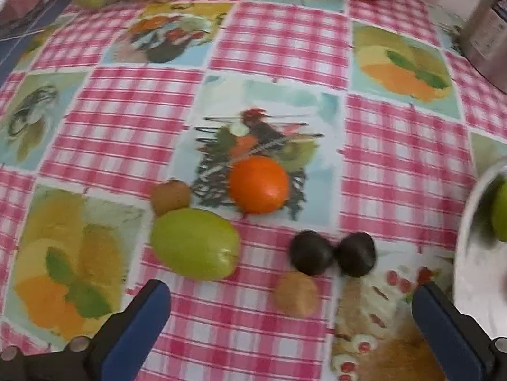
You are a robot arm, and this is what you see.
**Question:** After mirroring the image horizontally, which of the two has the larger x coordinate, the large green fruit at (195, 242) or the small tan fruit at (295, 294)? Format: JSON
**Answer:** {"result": "the large green fruit"}

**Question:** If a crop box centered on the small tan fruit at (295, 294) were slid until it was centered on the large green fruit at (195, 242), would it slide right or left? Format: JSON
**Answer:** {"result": "left"}

